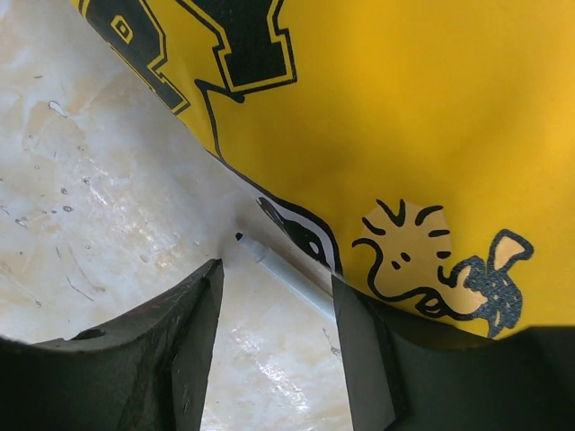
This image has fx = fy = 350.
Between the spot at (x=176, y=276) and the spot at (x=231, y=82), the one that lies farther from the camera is the spot at (x=176, y=276).
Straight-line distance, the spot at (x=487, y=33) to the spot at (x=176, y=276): 5.5 in.
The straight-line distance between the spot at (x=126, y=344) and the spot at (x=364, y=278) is 2.3 in.
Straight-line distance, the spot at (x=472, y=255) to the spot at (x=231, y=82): 2.7 in.
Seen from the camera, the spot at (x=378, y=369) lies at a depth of 3.1 in.
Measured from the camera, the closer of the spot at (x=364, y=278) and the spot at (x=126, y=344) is the spot at (x=126, y=344).
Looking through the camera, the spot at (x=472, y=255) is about 3.2 in away.
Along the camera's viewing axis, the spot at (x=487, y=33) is 2.6 in out.
